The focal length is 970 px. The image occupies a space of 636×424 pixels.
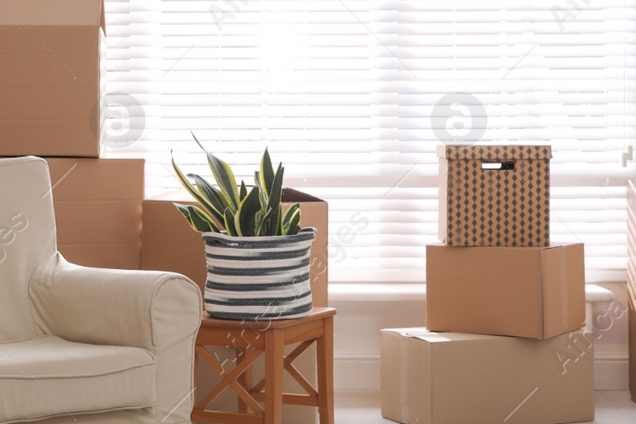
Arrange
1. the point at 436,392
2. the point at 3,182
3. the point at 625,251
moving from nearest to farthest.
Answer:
the point at 3,182 → the point at 436,392 → the point at 625,251

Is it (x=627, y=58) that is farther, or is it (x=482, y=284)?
(x=627, y=58)

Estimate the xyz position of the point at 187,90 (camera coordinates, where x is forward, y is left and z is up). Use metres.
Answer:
(3.77, 0.50, 0.47)

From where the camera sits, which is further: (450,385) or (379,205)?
(379,205)

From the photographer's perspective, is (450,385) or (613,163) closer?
(450,385)

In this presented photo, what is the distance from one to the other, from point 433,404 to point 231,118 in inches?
55.2

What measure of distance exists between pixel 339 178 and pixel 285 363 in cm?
120

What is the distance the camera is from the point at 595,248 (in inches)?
148

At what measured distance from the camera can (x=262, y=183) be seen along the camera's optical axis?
8.37ft

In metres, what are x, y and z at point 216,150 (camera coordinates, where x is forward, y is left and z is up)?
(3.77, 0.39, 0.23)

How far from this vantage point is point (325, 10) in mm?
3805

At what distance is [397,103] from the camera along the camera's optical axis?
3796 millimetres

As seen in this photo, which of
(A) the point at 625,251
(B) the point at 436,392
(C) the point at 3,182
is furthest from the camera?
(A) the point at 625,251

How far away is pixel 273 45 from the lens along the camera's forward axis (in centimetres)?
379

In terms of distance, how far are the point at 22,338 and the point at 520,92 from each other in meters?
2.19

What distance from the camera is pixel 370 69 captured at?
380cm

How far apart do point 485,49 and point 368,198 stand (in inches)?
28.6

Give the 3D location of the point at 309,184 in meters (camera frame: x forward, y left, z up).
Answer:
(3.76, 0.03, 0.10)

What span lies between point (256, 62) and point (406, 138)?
25.5 inches

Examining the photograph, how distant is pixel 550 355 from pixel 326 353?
927 mm

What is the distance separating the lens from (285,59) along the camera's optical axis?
3793mm

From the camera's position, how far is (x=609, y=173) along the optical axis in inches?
149

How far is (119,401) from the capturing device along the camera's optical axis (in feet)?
6.88
